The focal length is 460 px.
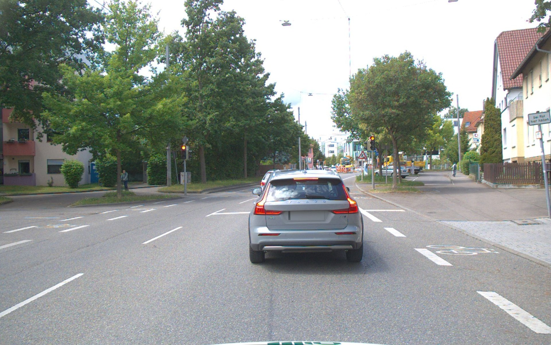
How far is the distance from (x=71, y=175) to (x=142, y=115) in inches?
678

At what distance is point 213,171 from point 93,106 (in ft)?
91.0

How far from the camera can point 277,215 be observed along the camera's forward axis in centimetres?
689

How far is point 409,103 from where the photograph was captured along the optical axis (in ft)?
78.2

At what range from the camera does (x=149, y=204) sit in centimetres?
2456

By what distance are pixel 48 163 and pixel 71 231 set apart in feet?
104

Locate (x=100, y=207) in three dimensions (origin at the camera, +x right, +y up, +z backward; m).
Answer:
(-9.06, -1.79, -23.38)

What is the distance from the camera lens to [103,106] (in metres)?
23.3

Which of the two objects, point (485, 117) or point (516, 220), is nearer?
point (516, 220)

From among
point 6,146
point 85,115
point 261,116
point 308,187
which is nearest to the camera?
point 308,187

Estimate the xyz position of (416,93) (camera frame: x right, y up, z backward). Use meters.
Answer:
(7.07, 3.74, -24.04)

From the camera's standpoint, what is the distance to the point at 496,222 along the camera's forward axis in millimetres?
12595

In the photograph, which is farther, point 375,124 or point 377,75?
point 375,124

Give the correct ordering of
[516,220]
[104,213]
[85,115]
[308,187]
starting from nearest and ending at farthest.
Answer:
[308,187] < [516,220] < [104,213] < [85,115]

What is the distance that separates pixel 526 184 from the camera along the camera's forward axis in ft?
82.0

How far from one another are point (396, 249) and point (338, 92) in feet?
115

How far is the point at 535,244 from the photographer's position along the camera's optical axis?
9375 millimetres

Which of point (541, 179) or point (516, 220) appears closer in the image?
point (516, 220)

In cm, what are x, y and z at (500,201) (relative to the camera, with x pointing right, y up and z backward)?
(882, -119, -1849)

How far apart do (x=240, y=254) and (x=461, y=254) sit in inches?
159

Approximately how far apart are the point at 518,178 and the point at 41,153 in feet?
124

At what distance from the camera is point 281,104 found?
5173 centimetres

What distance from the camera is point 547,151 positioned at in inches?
1043
